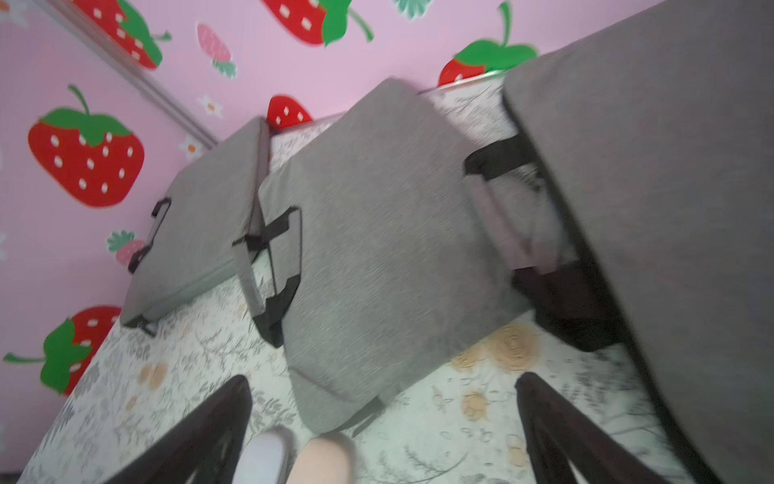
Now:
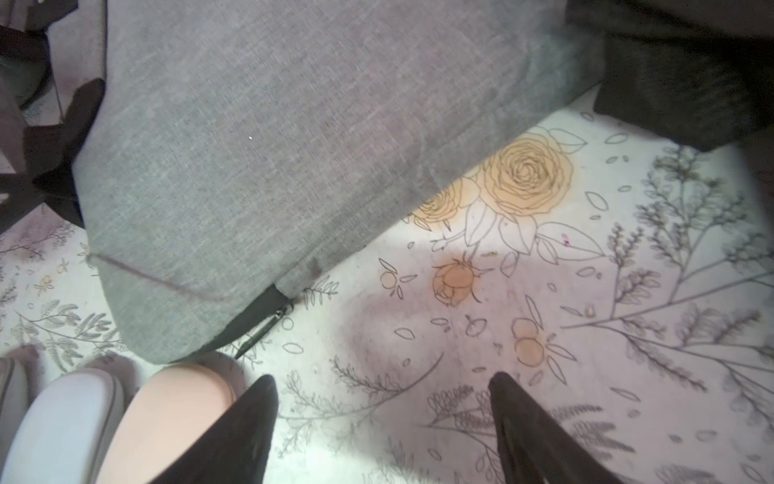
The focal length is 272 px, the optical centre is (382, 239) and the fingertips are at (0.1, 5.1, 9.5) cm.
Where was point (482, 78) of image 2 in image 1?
[481, 299]
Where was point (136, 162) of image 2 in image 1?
[315, 321]
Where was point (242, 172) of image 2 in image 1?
[365, 333]
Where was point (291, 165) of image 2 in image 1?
[389, 332]
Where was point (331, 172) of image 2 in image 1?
[408, 339]
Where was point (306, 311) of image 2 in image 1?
[391, 413]
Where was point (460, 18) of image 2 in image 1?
[470, 268]
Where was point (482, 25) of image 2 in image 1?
[480, 273]
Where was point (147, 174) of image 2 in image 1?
[319, 328]
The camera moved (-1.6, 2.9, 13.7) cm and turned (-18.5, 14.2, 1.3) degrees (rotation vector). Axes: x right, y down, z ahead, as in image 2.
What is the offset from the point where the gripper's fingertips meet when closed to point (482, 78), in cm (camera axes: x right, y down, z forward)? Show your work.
Match in image 1: (481, 299)
Lens distortion: small, but non-square pixels can throw off triangulation
Depth ≈ 10.3 cm
Right of the camera ≈ 3.8 cm
Down from the camera ≈ -5.7 cm
Offset = (right, down, depth) - fingertips = (3.8, -5.7, 10.3) - (0.1, 5.1, 9.5) = (3.7, -10.8, 0.8) cm
Between the fingers? no
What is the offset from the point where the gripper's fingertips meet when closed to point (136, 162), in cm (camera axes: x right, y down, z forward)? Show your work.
Match in image 1: (315, 321)
Lens distortion: small
Without the rotation = (315, 321) rotated by (18.5, -14.2, -1.3) degrees = (243, 236)
Parallax in x = 243 - 136 = 107 px
Pixels from centre = 243 - 382 = -139 px
Depth = (focal length · move right - pixels from centre · move ahead) / parallax = (272 · (-1.6) - (-139) · 13.7) / 107 = (-435.2 - (-1904.3)) / 107 = 1469.1 / 107 = 13.7 cm
Right of the camera ≈ -12.5 cm
Down from the camera ≈ -3.6 cm
Offset = (right, down, depth) - fingertips = (-12.5, -3.6, 13.7) - (0.1, 5.1, 9.5) = (-12.6, -8.7, 4.2) cm
Between the fingers? no
